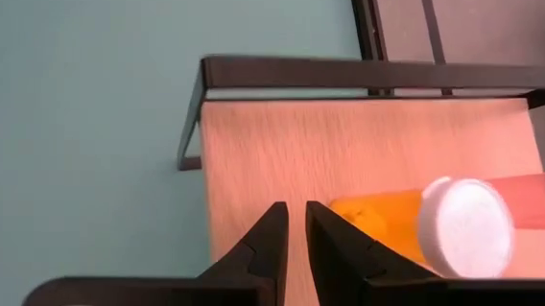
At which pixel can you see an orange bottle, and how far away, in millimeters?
(378, 221), 103 millimeters

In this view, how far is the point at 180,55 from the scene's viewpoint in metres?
0.277

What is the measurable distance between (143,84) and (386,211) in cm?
23.1

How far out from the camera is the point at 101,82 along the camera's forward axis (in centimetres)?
25.0

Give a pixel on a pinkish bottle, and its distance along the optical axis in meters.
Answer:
(533, 201), 0.125 meters

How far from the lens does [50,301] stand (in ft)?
0.112

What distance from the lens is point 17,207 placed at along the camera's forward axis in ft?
0.707

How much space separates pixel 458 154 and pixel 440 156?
0.039 ft

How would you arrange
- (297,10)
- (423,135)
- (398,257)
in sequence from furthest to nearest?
(297,10) > (423,135) > (398,257)

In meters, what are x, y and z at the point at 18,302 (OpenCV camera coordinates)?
(-0.175, 0.103, 0.205)

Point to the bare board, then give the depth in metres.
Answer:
(273, 150), 0.128 metres

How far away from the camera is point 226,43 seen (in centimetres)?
29.5

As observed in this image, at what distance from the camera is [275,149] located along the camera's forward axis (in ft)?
0.422

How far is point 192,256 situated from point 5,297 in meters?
0.127

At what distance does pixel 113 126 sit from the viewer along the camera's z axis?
9.73 inches

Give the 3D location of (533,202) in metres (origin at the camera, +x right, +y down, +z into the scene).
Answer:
(0.104, 0.020, 0.124)

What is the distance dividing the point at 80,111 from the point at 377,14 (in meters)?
0.315

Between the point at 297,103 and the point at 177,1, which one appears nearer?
the point at 297,103

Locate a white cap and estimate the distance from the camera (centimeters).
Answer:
(464, 224), 7.7 centimeters

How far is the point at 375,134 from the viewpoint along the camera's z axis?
0.482 feet

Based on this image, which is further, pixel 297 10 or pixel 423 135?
pixel 297 10
